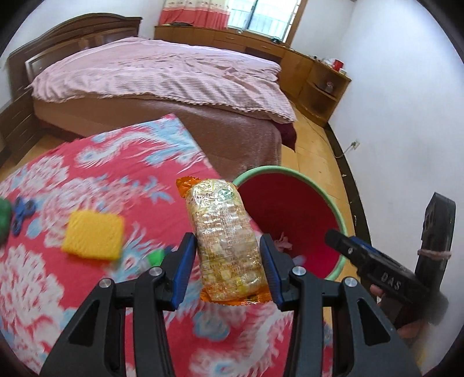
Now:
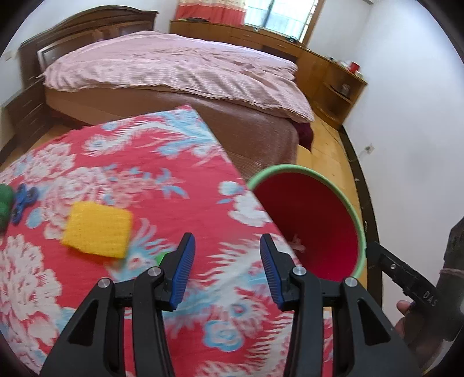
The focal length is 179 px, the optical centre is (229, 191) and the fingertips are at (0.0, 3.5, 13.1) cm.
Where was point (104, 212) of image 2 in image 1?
[99, 219]
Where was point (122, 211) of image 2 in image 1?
[115, 217]
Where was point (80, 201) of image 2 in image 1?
[76, 210]
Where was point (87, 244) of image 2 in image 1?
[85, 249]
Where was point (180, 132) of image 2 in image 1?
[164, 141]
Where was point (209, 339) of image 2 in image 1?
[198, 329]
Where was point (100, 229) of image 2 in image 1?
[96, 235]
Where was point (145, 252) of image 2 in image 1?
[137, 253]
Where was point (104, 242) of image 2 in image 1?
[100, 246]
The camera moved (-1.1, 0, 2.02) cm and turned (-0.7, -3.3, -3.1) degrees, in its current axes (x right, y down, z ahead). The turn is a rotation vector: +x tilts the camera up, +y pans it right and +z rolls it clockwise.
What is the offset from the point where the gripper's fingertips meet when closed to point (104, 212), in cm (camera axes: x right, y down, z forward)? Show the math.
In image 1: (99, 219)
Lens distortion: too large to triangulate
Estimated depth ≈ 15.3 cm
Right of the camera ≈ -13.1 cm
Down from the camera ≈ 2.1 cm
Offset = (right, down, depth) − fingertips = (-13.1, 2.1, 15.3) − (0.0, 3.5, 13.1) = (-13.1, -1.4, 2.2) cm
If I closed now, would that point be between the fingertips? no
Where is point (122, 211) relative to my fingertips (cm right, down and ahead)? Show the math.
In image 1: (115, 217)
Lens distortion: too large to triangulate
Estimated depth ≈ 16.1 cm
Right of the camera ≈ -11.2 cm
Down from the camera ≈ 2.0 cm
Offset = (right, down, depth) − fingertips = (-11.2, 2.0, 16.1) − (0.0, 3.5, 13.1) = (-11.2, -1.5, 3.0) cm
If I closed now, would that point be between the fingertips? no
